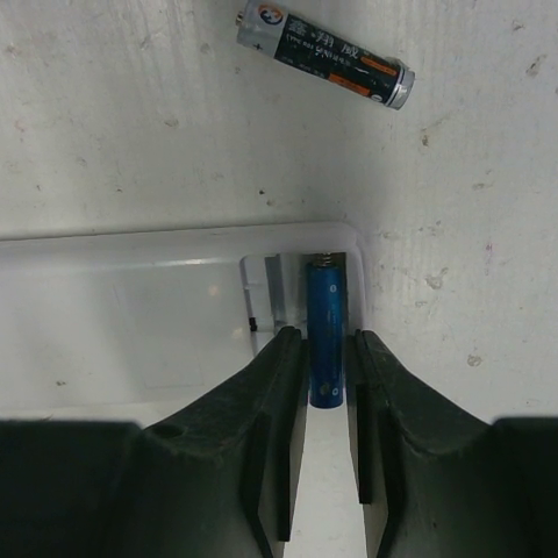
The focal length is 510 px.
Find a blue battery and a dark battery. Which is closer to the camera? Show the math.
Blue battery: at (323, 273), depth ≈ 13.5 cm
Dark battery: at (279, 34), depth ≈ 11.2 cm
Comparison: 11.2 < 13.5
Answer: dark battery
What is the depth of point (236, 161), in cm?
13.6
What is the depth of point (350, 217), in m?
0.15
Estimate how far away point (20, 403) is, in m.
0.15
